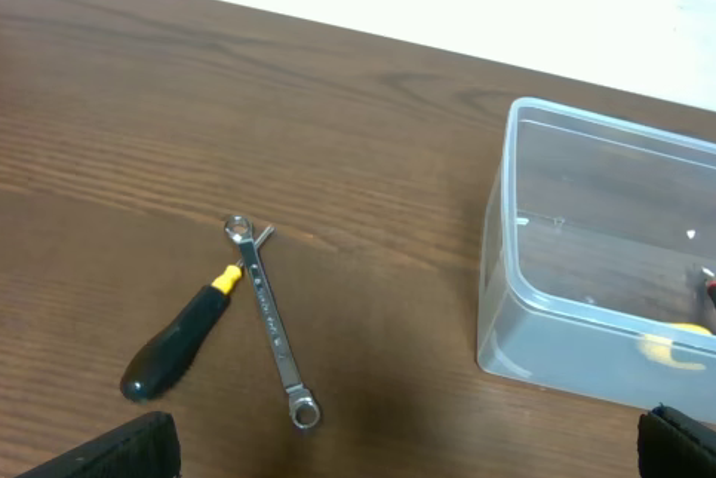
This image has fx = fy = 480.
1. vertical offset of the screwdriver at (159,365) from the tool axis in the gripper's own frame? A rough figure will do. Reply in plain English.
The up/down move of the end effector in its own frame that lines it up with the screwdriver at (159,365) is 0.10m down.
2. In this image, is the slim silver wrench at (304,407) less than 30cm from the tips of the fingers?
Yes
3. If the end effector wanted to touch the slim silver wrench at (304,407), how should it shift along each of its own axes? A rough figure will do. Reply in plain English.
In the gripper frame, the offset from the fingertips to the slim silver wrench at (304,407) is 0.06m left, 0.13m down and 0.14m forward.
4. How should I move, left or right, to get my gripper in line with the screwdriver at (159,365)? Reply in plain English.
To grasp the screwdriver at (159,365), the jaws have to slide left.
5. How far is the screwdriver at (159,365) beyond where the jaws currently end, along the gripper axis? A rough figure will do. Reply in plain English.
The remaining forward travel before the fingers are even with the screwdriver at (159,365) is 0.14m.
